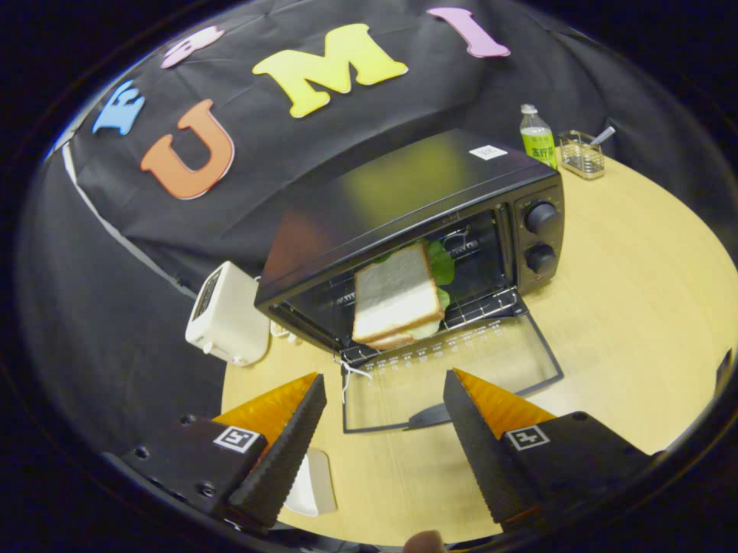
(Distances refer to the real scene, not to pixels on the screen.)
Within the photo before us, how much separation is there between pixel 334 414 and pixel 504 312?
29.0 cm

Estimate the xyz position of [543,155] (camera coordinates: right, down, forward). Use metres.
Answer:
(0.309, -0.256, 0.309)

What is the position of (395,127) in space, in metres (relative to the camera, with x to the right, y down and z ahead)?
(0.060, -0.447, 0.532)

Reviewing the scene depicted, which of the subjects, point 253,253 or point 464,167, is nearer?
point 464,167

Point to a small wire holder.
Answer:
(581,156)

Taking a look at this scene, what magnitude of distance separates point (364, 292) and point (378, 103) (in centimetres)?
56.5

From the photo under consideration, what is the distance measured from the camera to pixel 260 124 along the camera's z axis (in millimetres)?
479

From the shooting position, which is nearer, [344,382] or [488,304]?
[488,304]

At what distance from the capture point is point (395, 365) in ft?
1.085

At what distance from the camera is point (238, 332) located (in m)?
0.448

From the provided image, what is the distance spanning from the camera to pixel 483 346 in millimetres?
286

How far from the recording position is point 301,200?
14.95 inches

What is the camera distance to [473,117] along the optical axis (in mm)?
508

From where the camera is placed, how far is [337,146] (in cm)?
55.5

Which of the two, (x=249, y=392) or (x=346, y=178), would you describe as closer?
(x=346, y=178)

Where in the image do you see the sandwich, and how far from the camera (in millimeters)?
[396, 296], 279 millimeters

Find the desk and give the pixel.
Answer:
(626,307)

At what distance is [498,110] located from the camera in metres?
0.484

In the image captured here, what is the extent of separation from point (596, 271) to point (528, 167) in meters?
0.235

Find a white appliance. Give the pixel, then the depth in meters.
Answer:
[226,315], 0.436 meters

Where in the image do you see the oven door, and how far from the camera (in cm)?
(493, 359), 26.6 cm

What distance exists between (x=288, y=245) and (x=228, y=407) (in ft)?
1.551

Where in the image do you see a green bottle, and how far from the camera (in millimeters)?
[538,138], 286 millimeters
